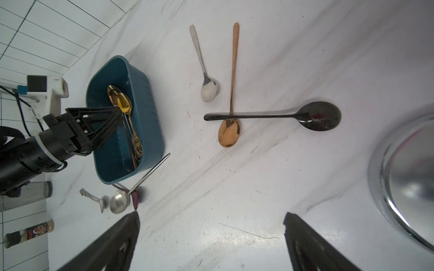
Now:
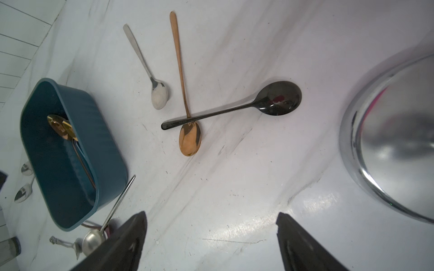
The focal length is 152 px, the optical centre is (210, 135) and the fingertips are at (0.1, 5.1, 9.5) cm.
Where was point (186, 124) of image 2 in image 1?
[228, 120]
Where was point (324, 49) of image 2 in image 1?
[370, 82]
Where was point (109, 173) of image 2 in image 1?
[153, 145]
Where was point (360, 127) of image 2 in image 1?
[391, 158]
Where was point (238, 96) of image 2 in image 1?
[281, 106]
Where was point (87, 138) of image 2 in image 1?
[142, 111]
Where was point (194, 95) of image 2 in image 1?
[240, 97]
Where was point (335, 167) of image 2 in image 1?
[359, 189]
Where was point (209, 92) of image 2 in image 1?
[255, 97]
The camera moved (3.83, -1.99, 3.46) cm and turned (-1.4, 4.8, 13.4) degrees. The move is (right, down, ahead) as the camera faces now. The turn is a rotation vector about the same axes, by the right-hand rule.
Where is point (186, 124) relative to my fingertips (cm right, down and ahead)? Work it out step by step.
In image 1: (228, 120)
Lens distortion: small
Without the rotation = (228, 120) rotated by (1.4, -4.8, -13.4) degrees = (211, 114)
Disparity in x = 211 − 186 = 25 px
Pixels from centre = 211 − 210 = 1 px
Depth = (focal length × move right − pixels from centre × move ahead) ÷ disparity = (152 × 3.83 − 1 × 3.46) ÷ 25 = (582.16 − 3.46) ÷ 25 = 578.7 ÷ 25 = 23.1 cm
Right of the camera ≈ -3.8 cm
Down from the camera ≈ -1.5 cm
From the fingertips = (right, down, depth) − fingertips = (-3.8, -1.5, 23.1) − (0.1, 5.1, 9.5) = (-3.9, -6.6, 13.6) cm
Between the fingers? no
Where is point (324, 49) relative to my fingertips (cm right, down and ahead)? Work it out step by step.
In image 1: (370, 82)
Lens distortion: small
Without the rotation = (370, 82) rotated by (1.4, -4.8, -13.4) degrees = (331, 50)
Disparity in x = 331 − 324 = 7 px, too small to triangulate
Depth by eye ≈ 17.3 cm
Right of the camera ≈ 13.0 cm
Down from the camera ≈ -9.2 cm
From the fingertips = (right, down, depth) − fingertips = (13.0, -9.2, 17.3) − (0.1, 5.1, 9.5) = (12.9, -14.3, 7.8) cm
Between the fingers? no
